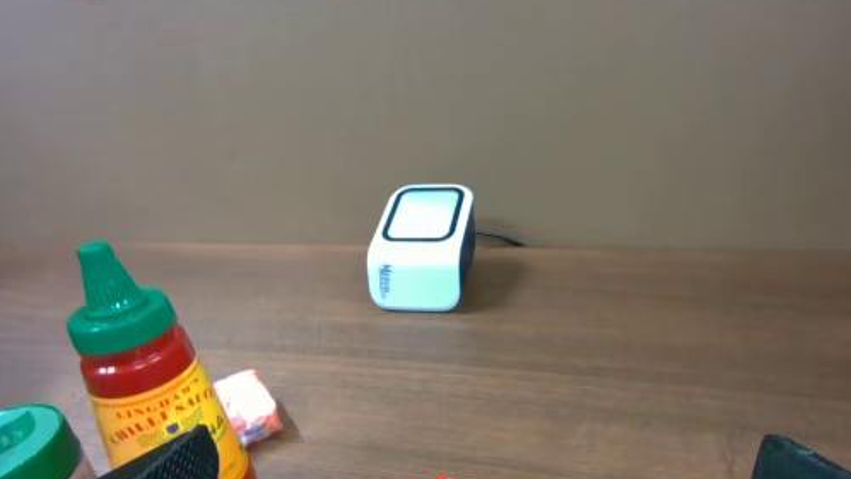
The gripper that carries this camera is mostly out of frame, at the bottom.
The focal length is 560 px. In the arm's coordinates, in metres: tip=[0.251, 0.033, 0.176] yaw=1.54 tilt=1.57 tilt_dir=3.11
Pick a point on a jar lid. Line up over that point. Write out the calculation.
Jar lid: pixel (14, 454)
Where the gripper would land: below the picture
Gap right in the picture: about -0.233 m
Gap up in the picture: about 0.126 m
Picture right, in the arm's axes = (cos(yaw), sin(yaw)) = (cos(1.54), sin(1.54)) = (0.031, 1.000)
Picture up, in the arm's axes = (-sin(yaw), cos(yaw)) = (-1.000, 0.031)
Move = gap right * picture right + gap up * picture up = -0.233 * (0.031, 1.000) + 0.126 * (-1.000, 0.031) = (-0.133, -0.229) m
Target = tip + move = (0.251, 0.033) + (-0.133, -0.229) = (0.118, -0.196) m
Distance to move = sqrt((-0.133)^2 + (-0.229)^2) = 0.265 m
Lined up before the move (within 0.02 m)? 0.265 >= 0.02, so no
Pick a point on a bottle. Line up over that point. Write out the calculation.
Bottle: pixel (146, 380)
Where the gripper would land: below the picture
Gap right in the picture: about -0.153 m
Gap up in the picture: about 0.121 m
Picture right, in the arm's axes = (cos(yaw), sin(yaw)) = (cos(1.54), sin(1.54)) = (0.031, 1.000)
Picture up, in the arm's axes = (-sin(yaw), cos(yaw)) = (-1.000, 0.031)
Move = gap right * picture right + gap up * picture up = -0.153 * (0.031, 1.000) + 0.121 * (-1.000, 0.031) = (-0.126, -0.149) m
Target = tip + move = (0.251, 0.033) + (-0.126, -0.149) = (0.125, -0.116) m
Distance to move = sqrt((-0.126)^2 + (-0.149)^2) = 0.195 m
Lined up before the move (within 0.02 m)? 0.195 >= 0.02, so no
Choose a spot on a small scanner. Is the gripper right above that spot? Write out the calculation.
Small scanner: pixel (424, 240)
Where the gripper would land: below the picture
Gap right in the picture: about -0.069 m
Gap up in the picture: about 0.409 m
Picture right, in the arm's axes = (cos(yaw), sin(yaw)) = (cos(1.54), sin(1.54)) = (0.031, 1.000)
Picture up, in the arm's axes = (-sin(yaw), cos(yaw)) = (-1.000, 0.031)
Move = gap right * picture right + gap up * picture up = -0.069 * (0.031, 1.000) + 0.409 * (-1.000, 0.031) = (-0.411, -0.056) m
Target = tip + move = (0.251, 0.033) + (-0.411, -0.056) = (-0.160, -0.023) m
Distance to move = sqrt((-0.411)^2 + (-0.056)^2) = 0.415 m
Lined up (within 0.02 m)? 0.415 >= 0.02, so no
